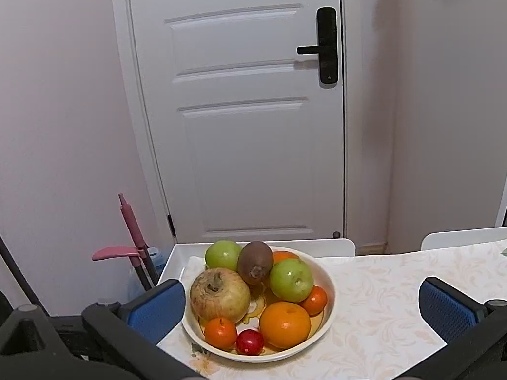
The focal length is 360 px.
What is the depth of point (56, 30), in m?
0.754
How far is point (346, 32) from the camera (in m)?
1.155
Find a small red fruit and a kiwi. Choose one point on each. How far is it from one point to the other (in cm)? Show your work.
Small red fruit: at (251, 339), depth ≈ 37.7 cm
Kiwi: at (256, 258), depth ≈ 42.1 cm
Gap across the image ≈ 8.6 cm
Depth gap = 42.1 - 37.7 = 4.4 cm
Total distance = √(gap across the image² + depth gap²) = √(8.6² + 4.4²) = 9.7 cm
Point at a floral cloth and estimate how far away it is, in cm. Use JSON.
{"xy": [378, 335], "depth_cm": 41.1}
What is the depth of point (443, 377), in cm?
6.2
